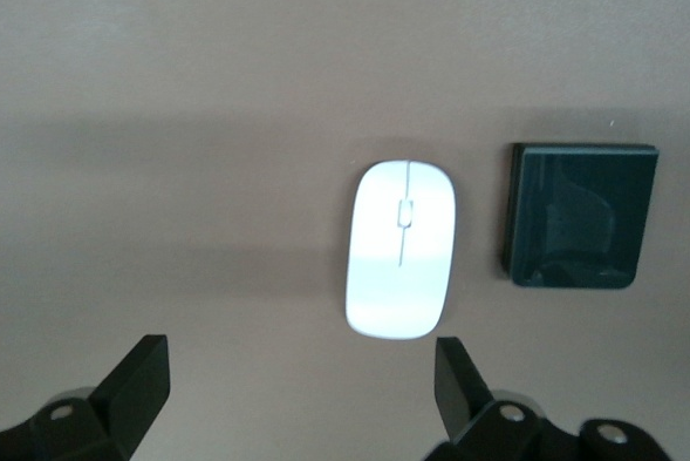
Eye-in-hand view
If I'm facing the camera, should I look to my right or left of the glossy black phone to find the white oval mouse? Right.
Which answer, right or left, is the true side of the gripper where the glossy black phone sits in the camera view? Right.
